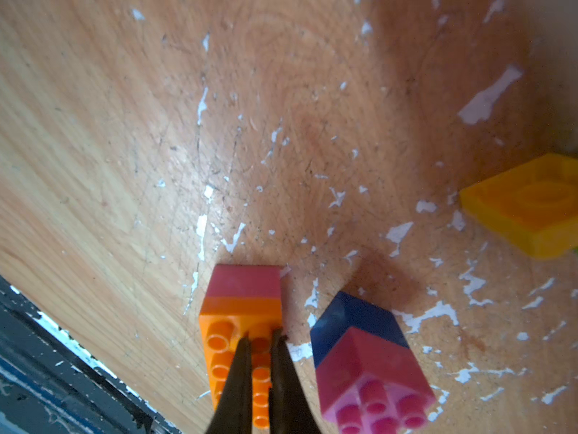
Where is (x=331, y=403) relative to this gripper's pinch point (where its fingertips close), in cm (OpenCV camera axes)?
(2.6, 1.7, 0.1)

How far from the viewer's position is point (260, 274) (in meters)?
0.110

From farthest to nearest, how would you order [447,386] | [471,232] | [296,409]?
[447,386], [471,232], [296,409]

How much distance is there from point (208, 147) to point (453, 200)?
10.0cm

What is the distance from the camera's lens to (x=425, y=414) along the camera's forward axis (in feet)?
0.306

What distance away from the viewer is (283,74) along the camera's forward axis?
8.3 centimetres

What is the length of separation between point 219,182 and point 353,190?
54mm

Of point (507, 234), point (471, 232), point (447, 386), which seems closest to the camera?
point (507, 234)

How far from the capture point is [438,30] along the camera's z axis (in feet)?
0.265

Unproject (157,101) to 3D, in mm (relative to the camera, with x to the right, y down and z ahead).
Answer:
(-48, -39, 83)

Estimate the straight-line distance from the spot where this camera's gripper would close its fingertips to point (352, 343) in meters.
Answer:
0.035

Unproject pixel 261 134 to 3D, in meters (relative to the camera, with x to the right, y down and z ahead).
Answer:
(-0.011, -0.029, 0.090)

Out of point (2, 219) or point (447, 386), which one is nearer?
point (2, 219)

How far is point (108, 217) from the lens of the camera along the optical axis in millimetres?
102

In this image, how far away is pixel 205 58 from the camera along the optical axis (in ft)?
0.259

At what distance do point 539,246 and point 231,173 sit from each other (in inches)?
3.91

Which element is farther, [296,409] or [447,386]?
[447,386]

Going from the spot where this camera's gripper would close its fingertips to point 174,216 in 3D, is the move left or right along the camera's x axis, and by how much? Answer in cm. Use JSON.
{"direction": "left", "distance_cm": 4.1}

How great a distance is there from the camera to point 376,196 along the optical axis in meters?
0.103

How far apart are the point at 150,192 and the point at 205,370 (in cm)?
11.0

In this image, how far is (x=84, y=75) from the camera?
7.8 cm

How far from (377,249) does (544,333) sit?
0.335 feet

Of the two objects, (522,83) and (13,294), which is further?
(13,294)

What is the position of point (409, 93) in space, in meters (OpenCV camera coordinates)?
(0.041, -0.039, 0.088)

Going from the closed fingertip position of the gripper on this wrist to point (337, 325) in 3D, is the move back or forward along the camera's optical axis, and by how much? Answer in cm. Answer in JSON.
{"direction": "forward", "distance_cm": 1.8}

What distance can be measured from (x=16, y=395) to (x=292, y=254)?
226 mm

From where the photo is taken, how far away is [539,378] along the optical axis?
155 mm
